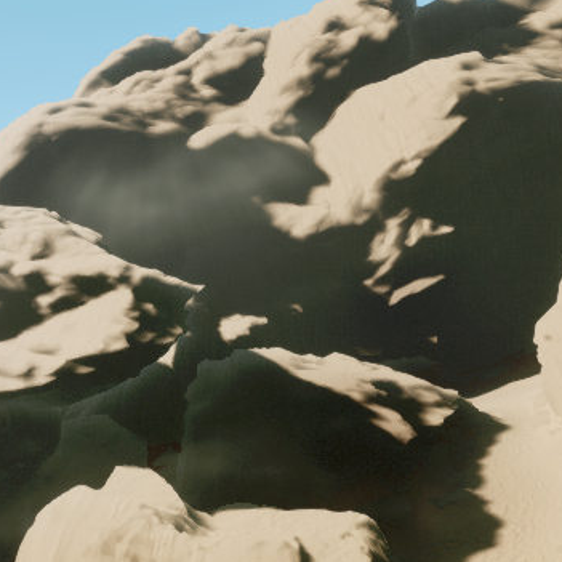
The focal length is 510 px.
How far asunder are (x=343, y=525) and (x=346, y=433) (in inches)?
519

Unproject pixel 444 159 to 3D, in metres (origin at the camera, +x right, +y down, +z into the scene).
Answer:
(20.24, -15.72, 67.25)

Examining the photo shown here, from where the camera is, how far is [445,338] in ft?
217

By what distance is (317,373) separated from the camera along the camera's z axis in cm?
3978

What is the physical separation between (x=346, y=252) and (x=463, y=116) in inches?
902

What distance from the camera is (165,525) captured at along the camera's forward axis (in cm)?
1918

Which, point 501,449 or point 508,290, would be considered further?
point 508,290

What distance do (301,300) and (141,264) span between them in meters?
26.8

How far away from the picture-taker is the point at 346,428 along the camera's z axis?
34.2 m

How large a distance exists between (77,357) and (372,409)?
64.7 ft

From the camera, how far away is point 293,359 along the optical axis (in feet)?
140

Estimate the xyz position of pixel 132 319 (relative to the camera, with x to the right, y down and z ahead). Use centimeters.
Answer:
(-941, 234, 3134)

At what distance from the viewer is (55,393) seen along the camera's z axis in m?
30.2

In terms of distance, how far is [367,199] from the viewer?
70.3 metres

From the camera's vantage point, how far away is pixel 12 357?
28.8 m

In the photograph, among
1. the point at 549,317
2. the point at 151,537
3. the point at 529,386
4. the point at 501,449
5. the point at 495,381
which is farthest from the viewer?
the point at 495,381

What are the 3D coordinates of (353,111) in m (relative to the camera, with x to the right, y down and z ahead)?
(10.56, -26.01, 78.01)

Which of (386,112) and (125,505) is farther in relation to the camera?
(386,112)

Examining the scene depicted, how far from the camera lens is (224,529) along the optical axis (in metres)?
22.5

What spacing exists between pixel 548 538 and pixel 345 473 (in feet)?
38.0

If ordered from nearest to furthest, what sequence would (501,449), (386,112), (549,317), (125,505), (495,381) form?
(125,505) → (501,449) → (549,317) → (495,381) → (386,112)

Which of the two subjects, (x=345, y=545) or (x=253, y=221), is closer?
(x=345, y=545)

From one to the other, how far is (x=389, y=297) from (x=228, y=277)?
2118 centimetres
